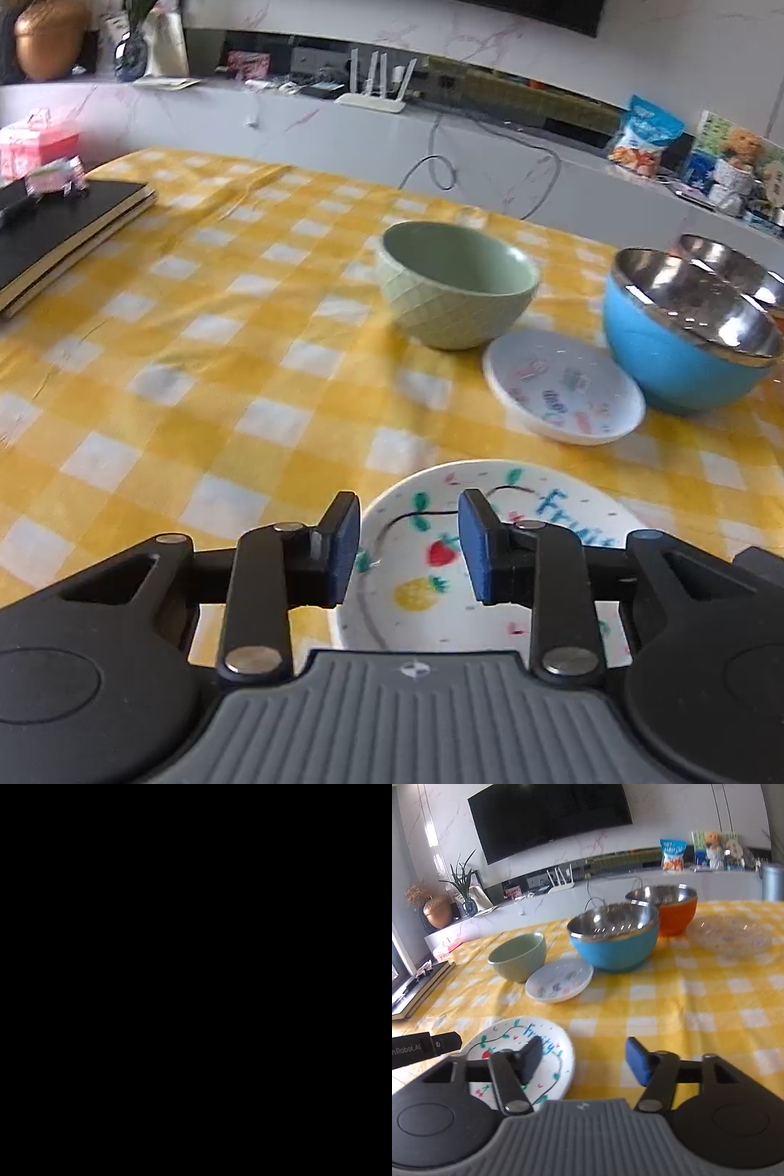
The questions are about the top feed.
[request] Give the 3D distance separating the checked cloth at pixel (123,398) and point (394,6).
[reply] 168 cm.
[request] distance from camera to point (77,310)?
[reply] 29 cm.
[request] Can you measure point (694,296) to point (98,385)?
[reply] 38 cm.
[request] How far away from the viewer does point (394,6) sit?
[reply] 139 cm.
